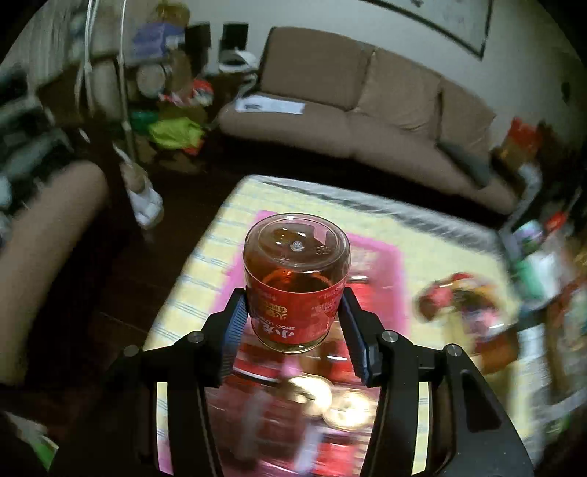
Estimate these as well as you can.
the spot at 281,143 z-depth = 89.2 cm
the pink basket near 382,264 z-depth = 30.0 cm
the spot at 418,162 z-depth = 89.0 cm
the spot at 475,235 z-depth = 52.5 cm
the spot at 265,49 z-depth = 107.8 cm
